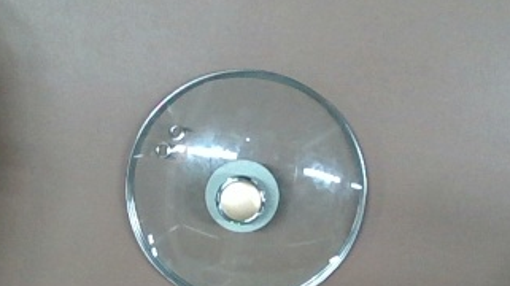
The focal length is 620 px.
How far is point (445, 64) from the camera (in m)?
0.59
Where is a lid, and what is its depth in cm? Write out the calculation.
Location: (248, 189)
Endpoints: (126, 188), (366, 188)
Span in pixels = 366 - 126 = 240 px
Real span ~ 24.1 cm
Distance from the camera = focal length * real span / span in pixels = 620 * 24.1 / 240 = 62.3 cm
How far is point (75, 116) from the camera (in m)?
0.61
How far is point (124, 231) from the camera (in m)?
0.64
